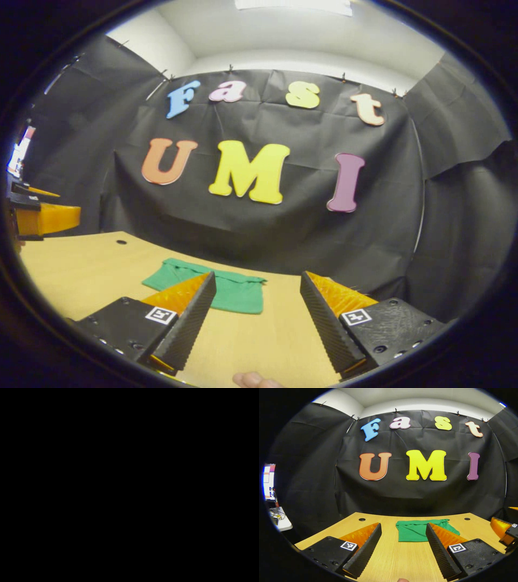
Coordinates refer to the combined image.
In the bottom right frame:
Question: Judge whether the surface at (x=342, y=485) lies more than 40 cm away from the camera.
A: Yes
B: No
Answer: A

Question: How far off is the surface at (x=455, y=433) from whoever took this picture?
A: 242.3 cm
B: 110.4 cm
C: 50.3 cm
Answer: C

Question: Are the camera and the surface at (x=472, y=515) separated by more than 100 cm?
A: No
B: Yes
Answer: A

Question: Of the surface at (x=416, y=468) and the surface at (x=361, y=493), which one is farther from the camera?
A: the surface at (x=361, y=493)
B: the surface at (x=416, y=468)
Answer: A

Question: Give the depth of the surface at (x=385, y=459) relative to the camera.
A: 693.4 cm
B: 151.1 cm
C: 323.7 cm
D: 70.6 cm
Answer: D

